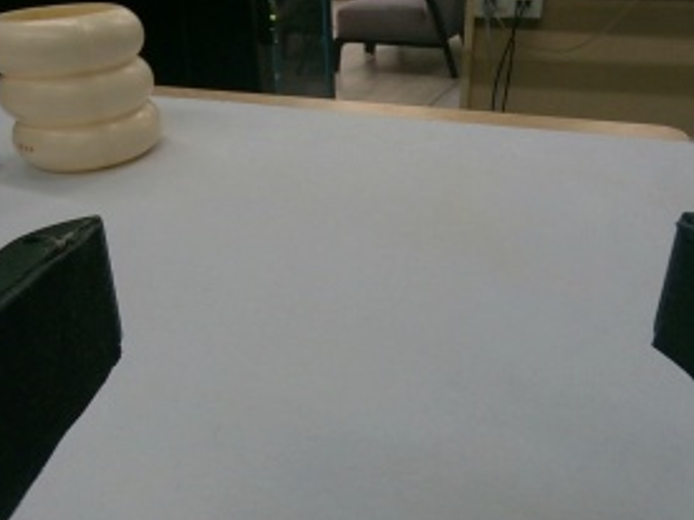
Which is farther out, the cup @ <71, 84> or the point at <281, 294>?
the cup @ <71, 84>

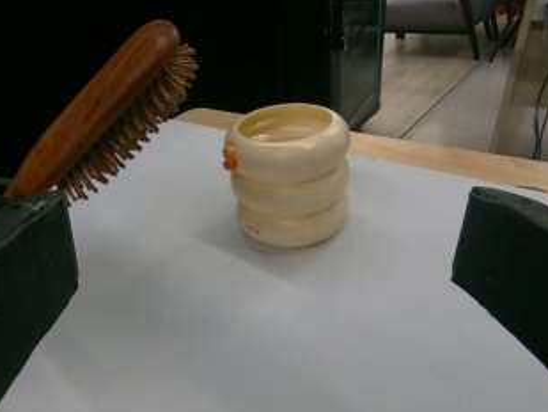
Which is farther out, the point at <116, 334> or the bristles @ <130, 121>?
the point at <116, 334>

